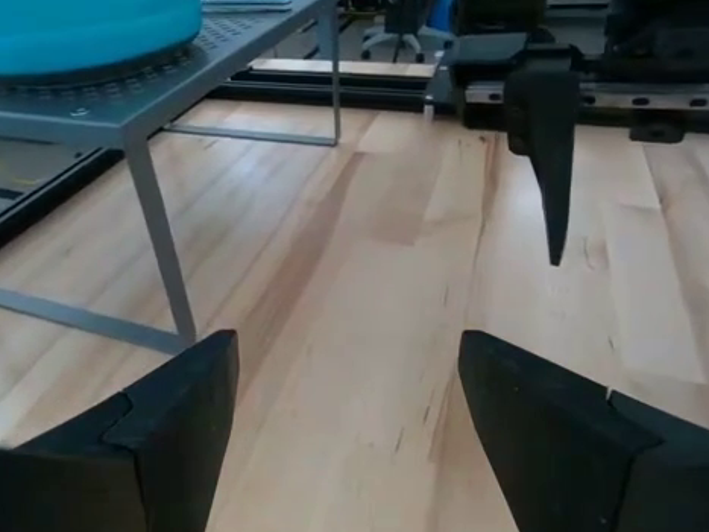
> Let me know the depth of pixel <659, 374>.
0.295 m
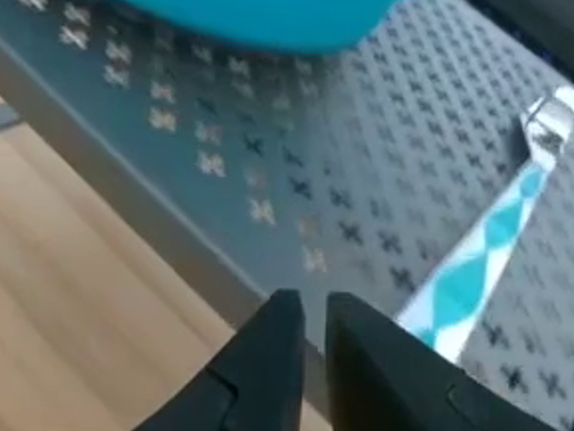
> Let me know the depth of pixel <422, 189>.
0.179 m
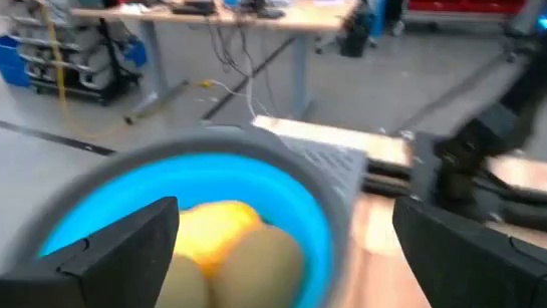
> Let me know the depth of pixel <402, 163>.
0.595 m
